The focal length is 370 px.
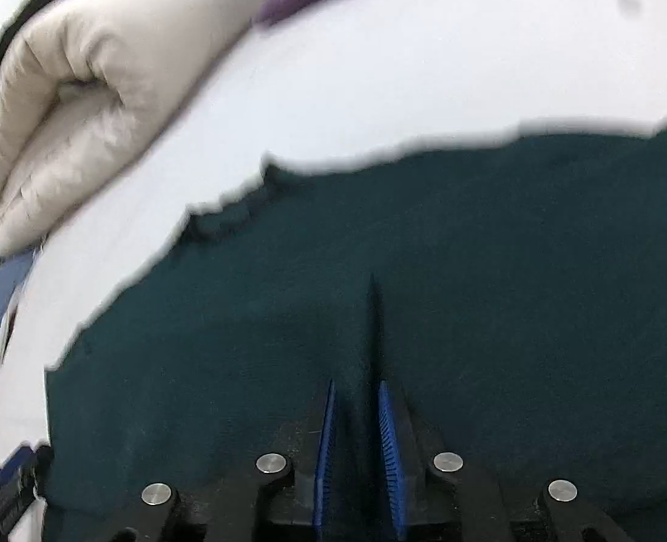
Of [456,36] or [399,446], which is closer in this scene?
[399,446]

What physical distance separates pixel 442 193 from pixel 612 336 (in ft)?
0.344

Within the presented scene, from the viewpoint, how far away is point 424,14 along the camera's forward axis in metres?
0.317

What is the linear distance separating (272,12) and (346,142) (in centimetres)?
51.5

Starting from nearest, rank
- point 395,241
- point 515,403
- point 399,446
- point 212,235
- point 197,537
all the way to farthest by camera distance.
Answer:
point 197,537, point 399,446, point 515,403, point 395,241, point 212,235

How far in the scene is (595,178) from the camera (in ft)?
0.455

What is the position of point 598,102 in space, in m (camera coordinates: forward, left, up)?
(0.156, -0.145, 0.098)

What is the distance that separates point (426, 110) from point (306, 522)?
231 millimetres

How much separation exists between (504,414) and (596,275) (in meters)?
0.065

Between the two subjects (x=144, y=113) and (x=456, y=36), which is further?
(x=144, y=113)

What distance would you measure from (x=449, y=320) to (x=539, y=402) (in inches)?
1.86

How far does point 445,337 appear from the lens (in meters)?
0.137

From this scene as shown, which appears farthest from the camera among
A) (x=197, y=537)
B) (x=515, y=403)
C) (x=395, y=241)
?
(x=395, y=241)

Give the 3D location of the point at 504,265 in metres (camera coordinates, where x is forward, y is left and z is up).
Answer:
(0.140, -0.068, 0.003)

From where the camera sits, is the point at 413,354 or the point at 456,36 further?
the point at 456,36

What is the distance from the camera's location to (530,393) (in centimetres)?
11.3

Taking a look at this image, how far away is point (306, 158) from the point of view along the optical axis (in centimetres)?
25.9

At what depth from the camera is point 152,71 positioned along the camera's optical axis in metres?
0.405

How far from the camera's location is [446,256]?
0.154 m

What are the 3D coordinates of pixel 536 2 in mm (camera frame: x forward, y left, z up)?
(240, -179, 250)

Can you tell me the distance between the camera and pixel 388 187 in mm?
198

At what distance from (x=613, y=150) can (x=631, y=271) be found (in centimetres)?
6.9

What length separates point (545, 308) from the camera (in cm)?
12.4
